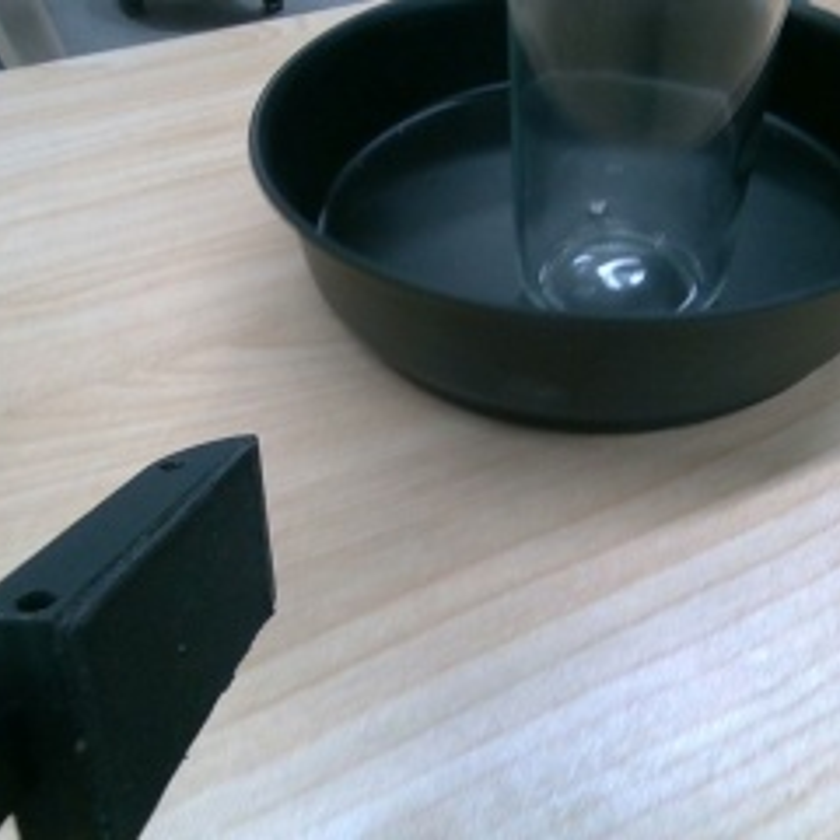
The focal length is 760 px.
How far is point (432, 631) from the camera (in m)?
0.17
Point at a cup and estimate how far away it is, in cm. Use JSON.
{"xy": [635, 71], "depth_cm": 15.4}
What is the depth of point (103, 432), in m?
0.21
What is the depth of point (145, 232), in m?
0.27
